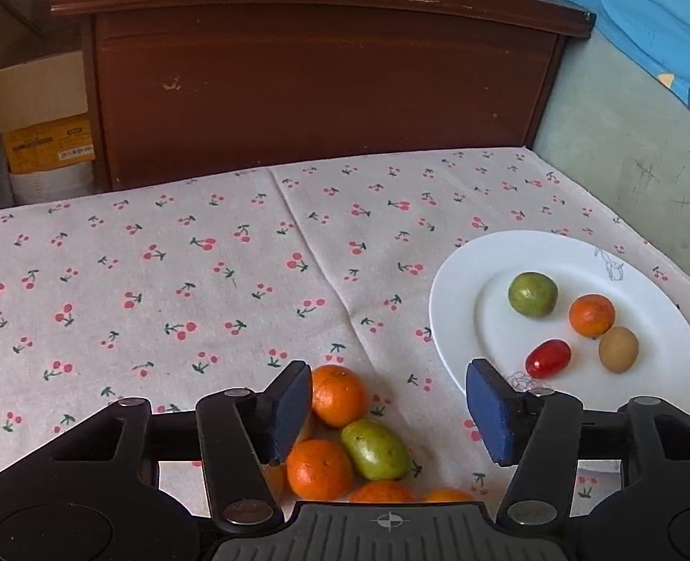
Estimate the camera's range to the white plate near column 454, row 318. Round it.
I'd estimate 29 centimeters.
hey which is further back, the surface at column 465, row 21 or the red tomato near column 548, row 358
The surface at column 465, row 21, by depth.
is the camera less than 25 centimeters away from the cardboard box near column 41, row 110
No
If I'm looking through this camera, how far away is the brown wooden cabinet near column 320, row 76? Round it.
Maybe 38 centimeters.
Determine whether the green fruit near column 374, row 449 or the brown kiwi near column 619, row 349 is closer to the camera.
Should be the green fruit.
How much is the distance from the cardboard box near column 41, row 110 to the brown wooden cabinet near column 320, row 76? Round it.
Close to 31 centimeters.
